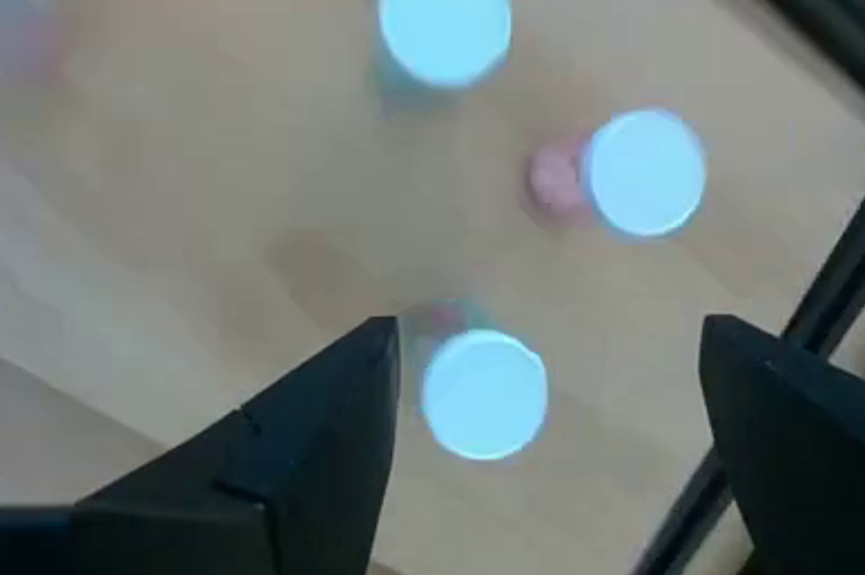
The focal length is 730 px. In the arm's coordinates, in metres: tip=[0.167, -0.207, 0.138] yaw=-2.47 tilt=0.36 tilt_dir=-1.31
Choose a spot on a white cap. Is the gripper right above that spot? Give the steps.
White cap: pixel (487, 377)
Where the gripper would land: (492, 297)
Error right in the image ≈ -0.008 m
Error up in the image ≈ -0.009 m
Image right, in the arm's axes = (cos(yaw), sin(yaw)) = (cos(-2.47), sin(-2.47)) = (-0.783, -0.622)
Image up, in the arm's axes = (-sin(yaw), cos(yaw)) = (0.622, -0.783)
Move = error right * image right + error up * image up = -0.008 * (-0.783, -0.622) + (-0.009) * (0.622, -0.783) = (0.001, 0.012) m
Goal = tip + move = (0.167, -0.207) + (0.001, 0.012) = (0.168, -0.195) m
Length of the move = sqrt(0.001^2 + 0.012^2) = 0.012 m
Lined up (within 0.02 m)? 0.012 < 0.02, so yes
